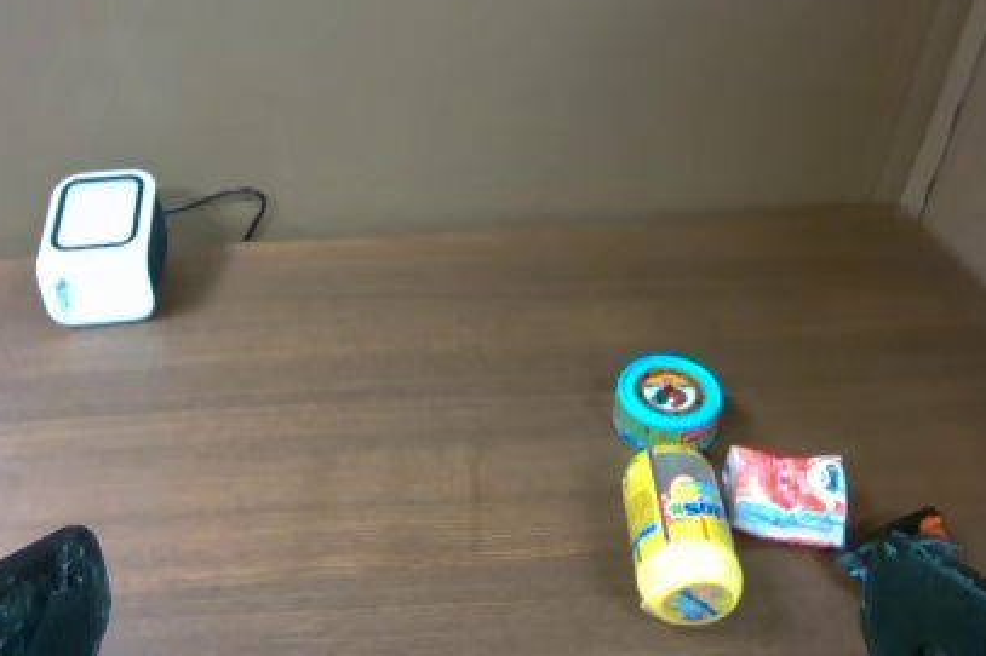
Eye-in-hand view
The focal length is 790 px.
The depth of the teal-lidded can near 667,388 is 55 cm.
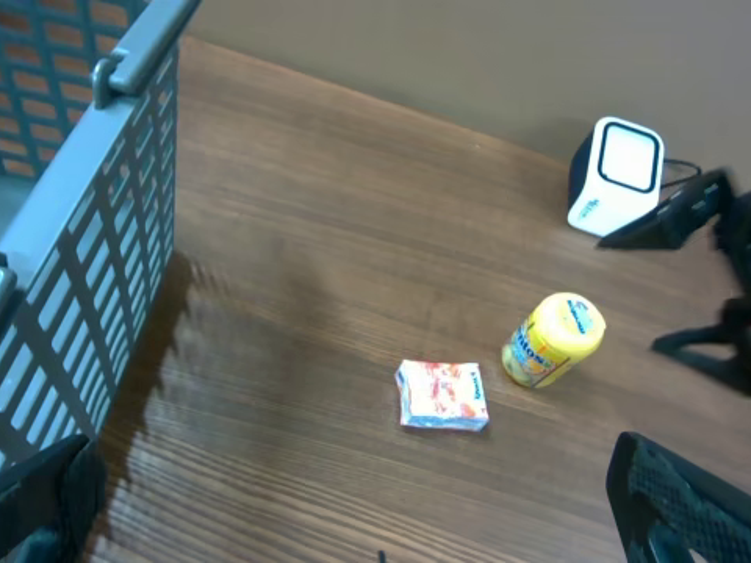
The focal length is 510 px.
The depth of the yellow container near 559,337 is 41 cm.
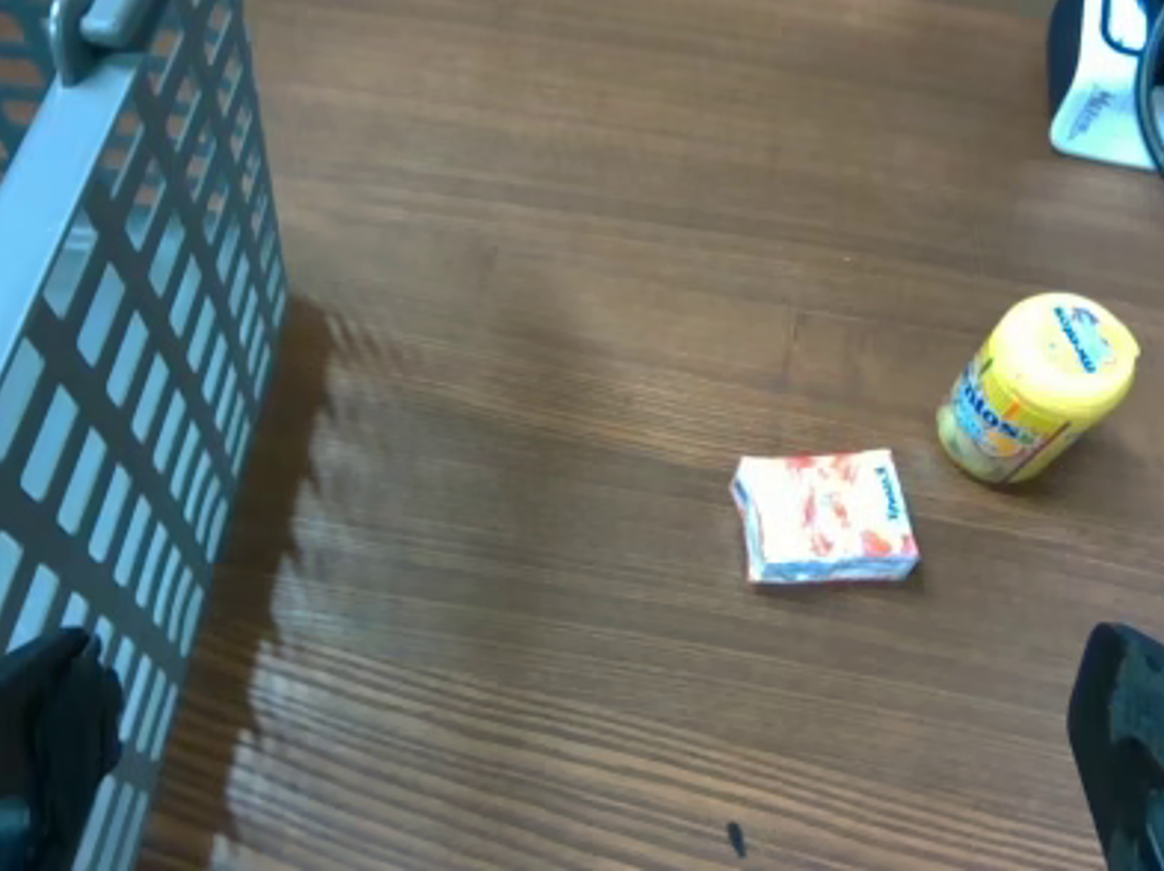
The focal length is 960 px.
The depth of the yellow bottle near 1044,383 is 40 cm.
